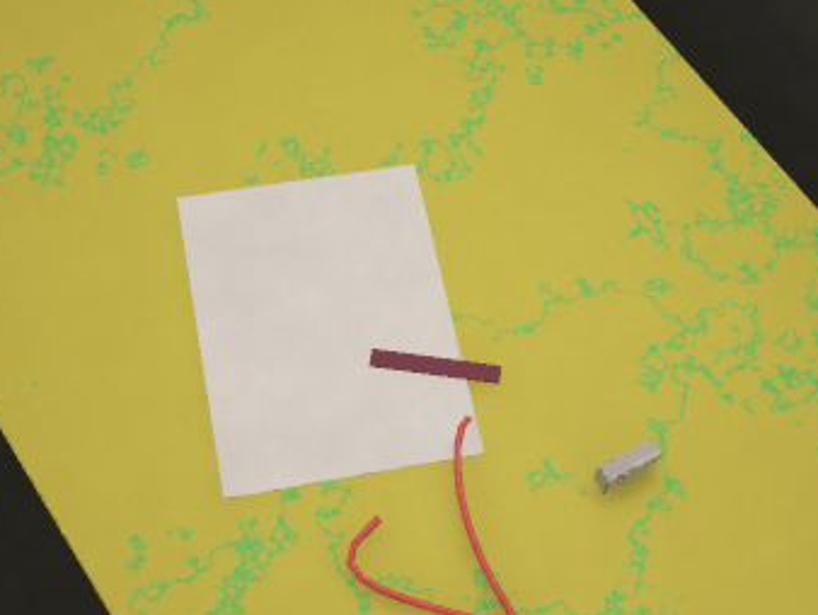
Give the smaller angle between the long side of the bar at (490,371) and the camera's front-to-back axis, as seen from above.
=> 87 degrees
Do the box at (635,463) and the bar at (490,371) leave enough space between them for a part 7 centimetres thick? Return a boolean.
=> true
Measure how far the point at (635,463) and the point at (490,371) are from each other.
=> 15 centimetres
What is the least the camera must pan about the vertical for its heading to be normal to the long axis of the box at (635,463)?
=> 28 degrees
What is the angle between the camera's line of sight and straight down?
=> 28 degrees
